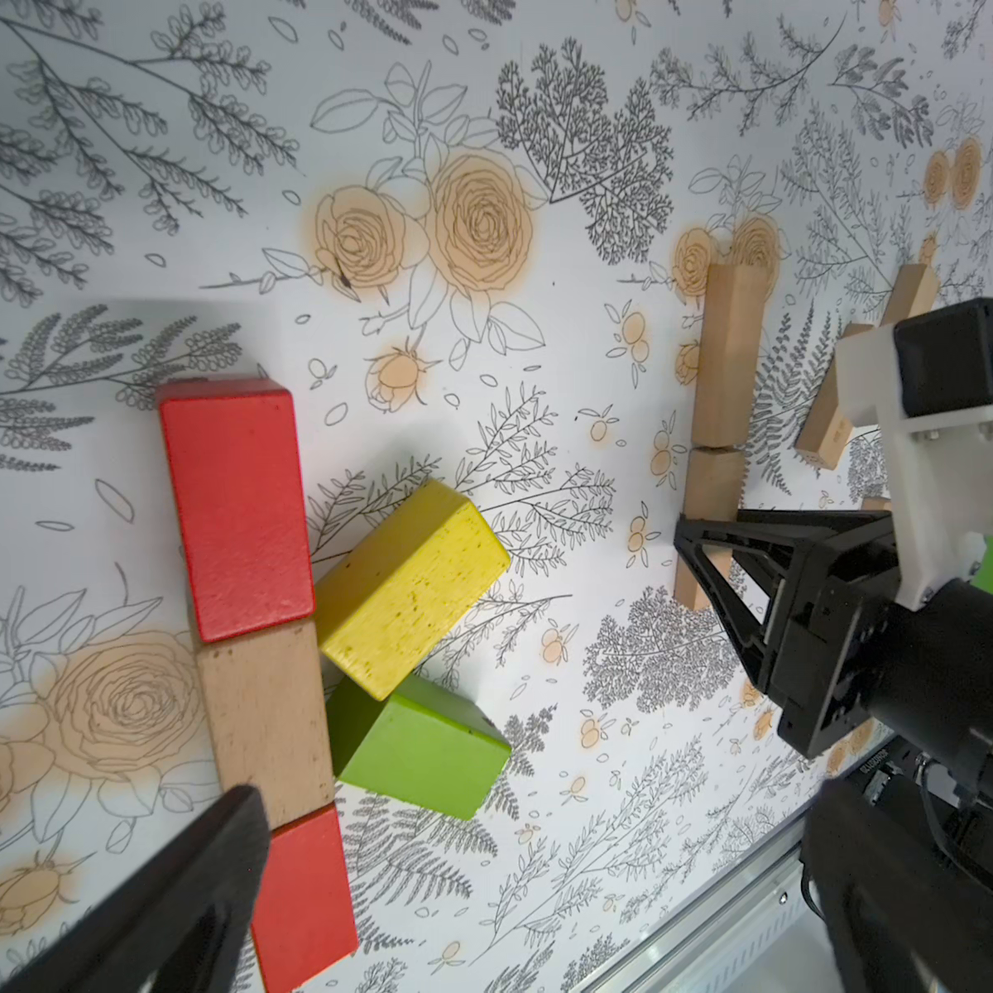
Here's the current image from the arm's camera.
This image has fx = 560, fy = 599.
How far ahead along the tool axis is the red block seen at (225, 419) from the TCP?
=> The approach-axis offset between the TCP and the red block seen at (225, 419) is 62 millimeters.
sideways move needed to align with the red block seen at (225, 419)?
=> The arm's lateral step to align the jaws with the red block seen at (225, 419) is 71 millimeters left.
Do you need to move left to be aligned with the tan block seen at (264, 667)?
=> Yep.
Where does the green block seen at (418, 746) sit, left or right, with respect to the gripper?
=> The lateral correction needed for the green block seen at (418, 746) is to the left.
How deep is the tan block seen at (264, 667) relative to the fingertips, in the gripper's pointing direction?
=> Projected onto the approach axis, the distance from the fingertips to the tan block seen at (264, 667) comes to 51 millimeters.
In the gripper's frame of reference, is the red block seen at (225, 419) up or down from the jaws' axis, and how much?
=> The gripper's vertical error to the red block seen at (225, 419), expressed in its own frame, is 43 millimeters up.
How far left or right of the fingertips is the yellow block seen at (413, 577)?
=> I need to move sideways to line up with the yellow block seen at (413, 577), and the move is 34 millimeters left.
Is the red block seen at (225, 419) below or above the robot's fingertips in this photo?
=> In the photo, the red block seen at (225, 419) is above the robot's fingertips.
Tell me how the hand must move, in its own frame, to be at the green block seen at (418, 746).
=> The fingertips will meet the green block seen at (418, 746) after a gripper-frame move of 36 millimeters left, 64 millimeters down and 66 millimeters forward.
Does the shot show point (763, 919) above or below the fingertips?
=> In the shot, point (763, 919) is below the fingertips.
